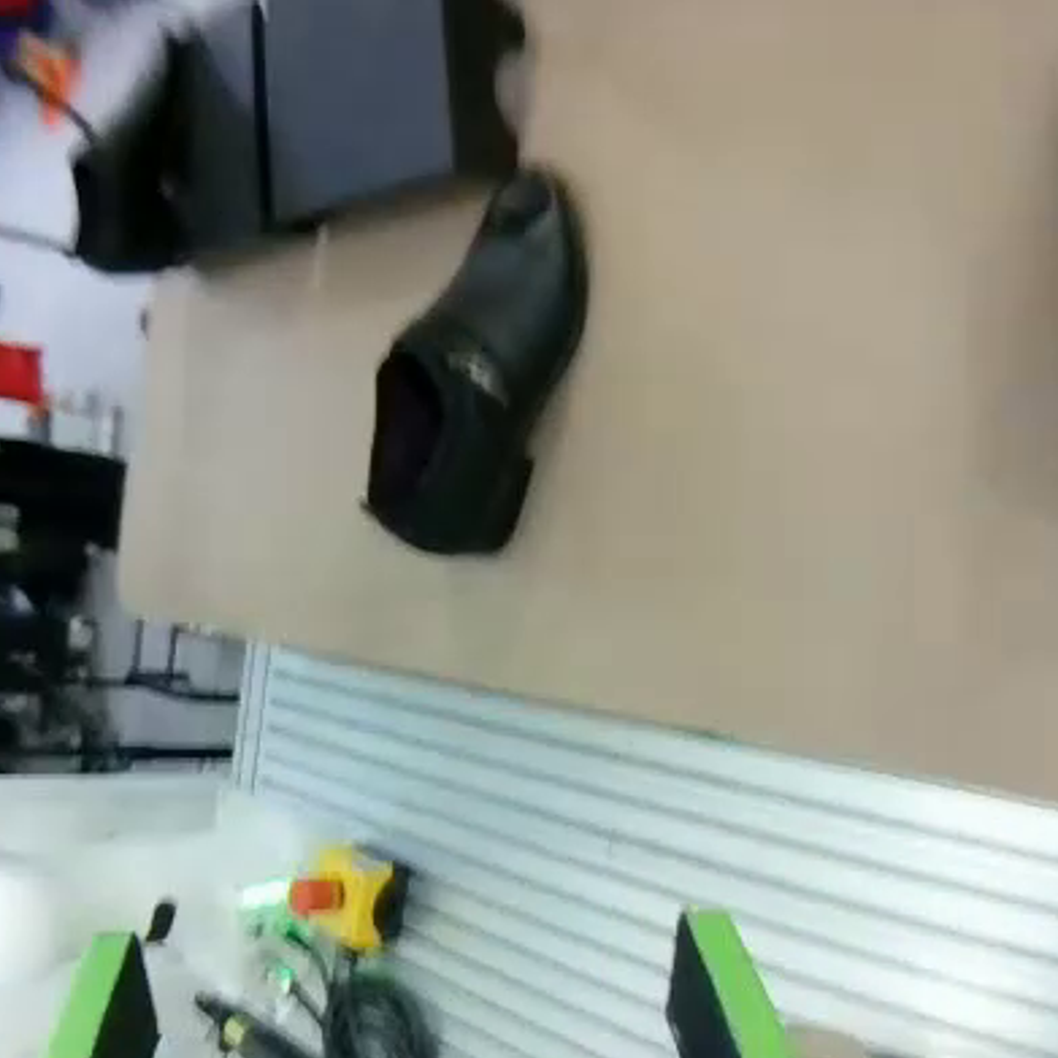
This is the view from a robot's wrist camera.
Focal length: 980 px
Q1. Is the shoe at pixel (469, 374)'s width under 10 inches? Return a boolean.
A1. true

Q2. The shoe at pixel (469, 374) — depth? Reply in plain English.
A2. The shoe at pixel (469, 374) is at a depth of 22.4 inches.

